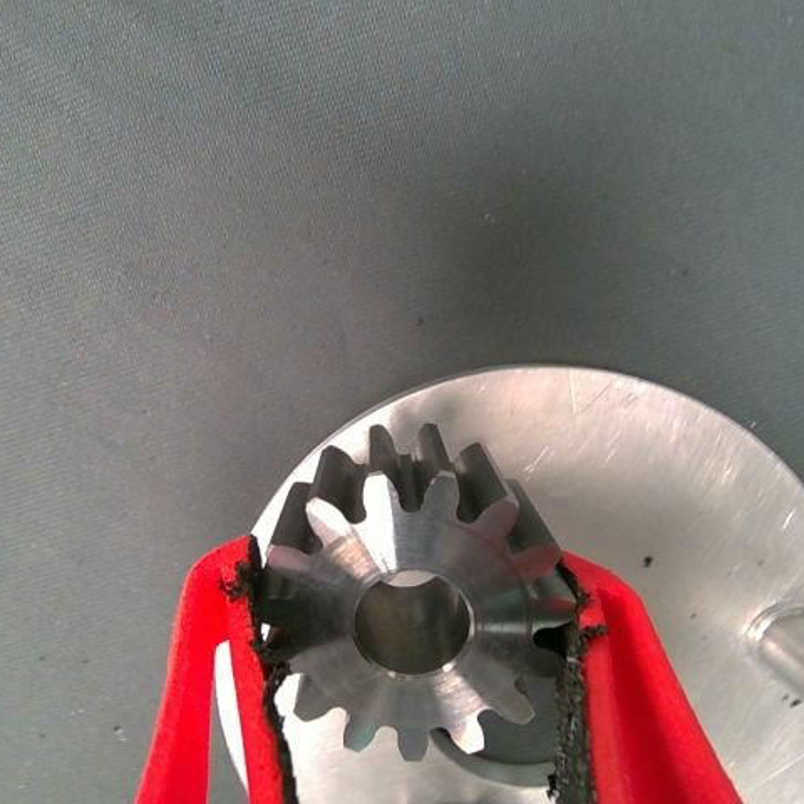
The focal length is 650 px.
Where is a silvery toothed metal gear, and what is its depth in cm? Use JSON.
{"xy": [411, 587], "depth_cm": 9.0}
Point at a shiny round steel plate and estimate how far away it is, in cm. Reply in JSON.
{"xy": [649, 484], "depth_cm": 12.9}
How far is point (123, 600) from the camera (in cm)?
14.5
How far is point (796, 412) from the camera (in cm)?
13.2
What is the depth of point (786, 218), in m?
0.12
